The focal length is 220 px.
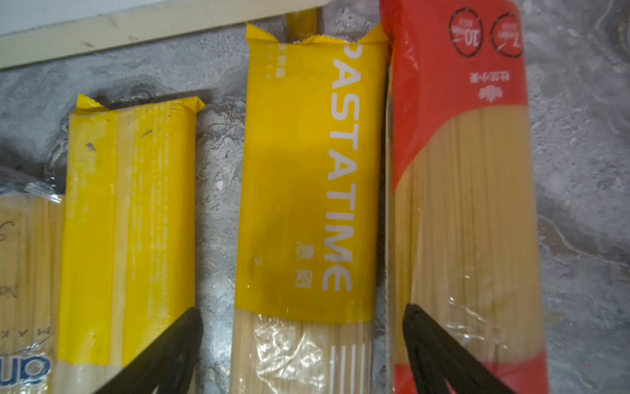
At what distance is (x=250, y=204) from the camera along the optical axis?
12.4 centimetres

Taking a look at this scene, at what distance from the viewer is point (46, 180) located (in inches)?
6.44

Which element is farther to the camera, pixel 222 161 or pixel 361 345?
pixel 222 161

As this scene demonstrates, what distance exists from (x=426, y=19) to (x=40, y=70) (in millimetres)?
268

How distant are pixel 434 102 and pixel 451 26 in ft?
0.110

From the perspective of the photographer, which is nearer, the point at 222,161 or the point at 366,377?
the point at 366,377

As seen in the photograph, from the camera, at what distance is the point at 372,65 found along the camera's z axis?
0.121m

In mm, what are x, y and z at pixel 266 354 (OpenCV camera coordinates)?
(-18, 81, 118)

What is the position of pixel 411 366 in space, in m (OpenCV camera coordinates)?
(0.047, 0.067, 0.091)

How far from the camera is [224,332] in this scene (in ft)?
0.474

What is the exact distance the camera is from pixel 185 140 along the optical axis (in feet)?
0.443

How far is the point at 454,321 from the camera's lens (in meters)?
0.105

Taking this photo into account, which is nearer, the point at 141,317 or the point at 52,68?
the point at 141,317

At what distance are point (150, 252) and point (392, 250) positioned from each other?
13.4 centimetres

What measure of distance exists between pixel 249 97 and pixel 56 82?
6.38 inches

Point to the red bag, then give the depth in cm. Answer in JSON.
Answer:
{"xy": [460, 204], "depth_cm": 10.7}

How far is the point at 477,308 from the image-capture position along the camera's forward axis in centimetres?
10.4

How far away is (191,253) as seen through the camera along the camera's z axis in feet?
0.452
